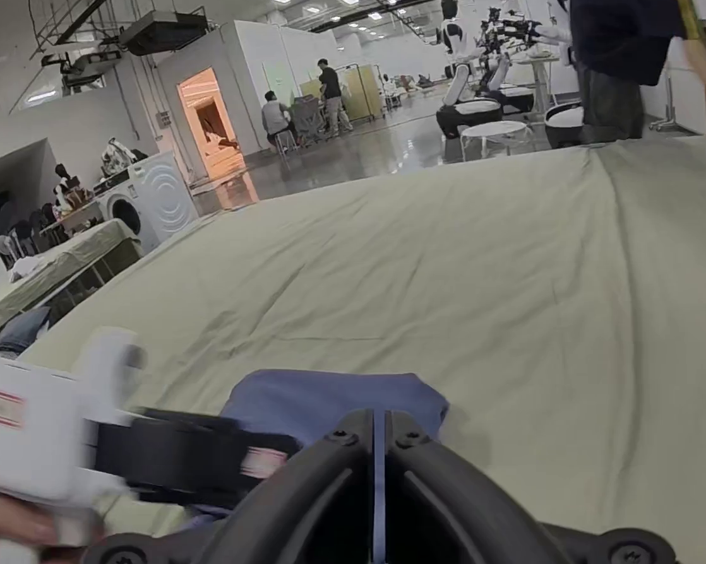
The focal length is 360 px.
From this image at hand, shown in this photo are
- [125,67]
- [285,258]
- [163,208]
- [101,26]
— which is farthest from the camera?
[125,67]

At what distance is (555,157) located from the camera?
2.786 feet

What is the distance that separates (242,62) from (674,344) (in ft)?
26.185

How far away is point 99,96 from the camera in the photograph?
581.6cm

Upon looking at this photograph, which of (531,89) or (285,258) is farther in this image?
(531,89)

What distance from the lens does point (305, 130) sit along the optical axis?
656.0 cm

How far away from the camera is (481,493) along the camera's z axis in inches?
2.65

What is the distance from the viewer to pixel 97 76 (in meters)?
5.721

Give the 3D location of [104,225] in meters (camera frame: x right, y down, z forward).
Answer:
(-1.503, -0.319, 1.827)

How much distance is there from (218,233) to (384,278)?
2.457 ft

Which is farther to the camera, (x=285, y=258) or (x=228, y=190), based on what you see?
(x=228, y=190)

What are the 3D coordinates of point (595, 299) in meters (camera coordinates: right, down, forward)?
(0.276, 0.023, 0.350)

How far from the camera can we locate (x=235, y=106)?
6.846 metres

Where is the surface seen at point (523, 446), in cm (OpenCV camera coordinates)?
(13.1, 13.1, 24.3)

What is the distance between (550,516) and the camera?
18.6 centimetres

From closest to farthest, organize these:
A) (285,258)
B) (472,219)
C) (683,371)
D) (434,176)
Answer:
(683,371)
(472,219)
(285,258)
(434,176)

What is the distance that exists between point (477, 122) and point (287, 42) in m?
5.710

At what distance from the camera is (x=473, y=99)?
12.088 feet

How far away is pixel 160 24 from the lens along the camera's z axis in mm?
4894

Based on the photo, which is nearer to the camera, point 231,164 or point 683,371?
point 683,371

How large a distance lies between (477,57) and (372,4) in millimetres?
5080

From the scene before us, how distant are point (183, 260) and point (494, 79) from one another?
194.85 inches

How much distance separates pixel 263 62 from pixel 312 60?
1.105 m
